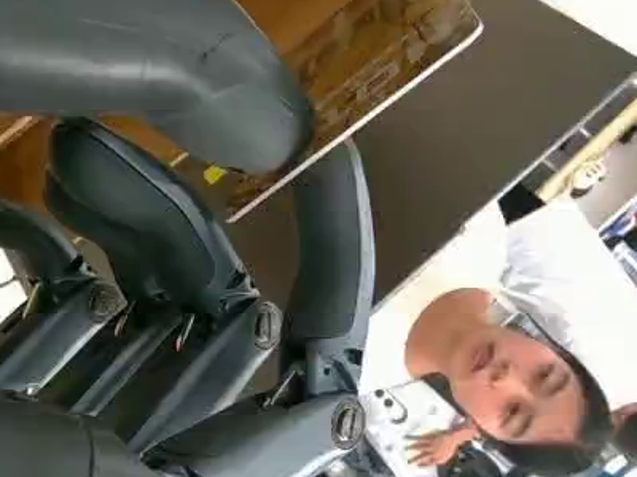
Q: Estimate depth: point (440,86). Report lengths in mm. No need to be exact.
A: That's 391 millimeters.
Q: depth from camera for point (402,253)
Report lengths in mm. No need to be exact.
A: Approximately 357 millimeters.
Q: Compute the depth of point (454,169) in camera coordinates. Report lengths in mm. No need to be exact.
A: Point (454,169) sits about 366 millimeters away.
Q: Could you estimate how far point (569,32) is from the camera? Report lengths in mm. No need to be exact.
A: Maybe 373 millimeters.
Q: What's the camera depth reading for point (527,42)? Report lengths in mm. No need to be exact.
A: Around 381 millimeters.
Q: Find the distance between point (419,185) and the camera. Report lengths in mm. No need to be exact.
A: Looks like 370 millimeters.
